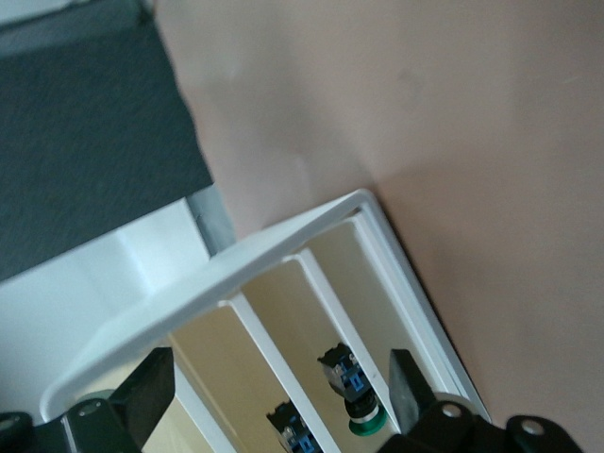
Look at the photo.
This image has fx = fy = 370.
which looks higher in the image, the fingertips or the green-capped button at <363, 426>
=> the fingertips
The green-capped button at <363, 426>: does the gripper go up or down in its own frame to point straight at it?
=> down
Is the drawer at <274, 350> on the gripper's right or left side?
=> left
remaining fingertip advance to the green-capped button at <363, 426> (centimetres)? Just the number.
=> 16.2
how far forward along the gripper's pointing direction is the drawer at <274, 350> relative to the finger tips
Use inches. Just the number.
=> 4.7
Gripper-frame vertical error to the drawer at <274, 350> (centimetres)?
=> down 4.3
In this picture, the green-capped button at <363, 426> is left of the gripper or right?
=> right
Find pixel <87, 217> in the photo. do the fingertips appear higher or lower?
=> lower
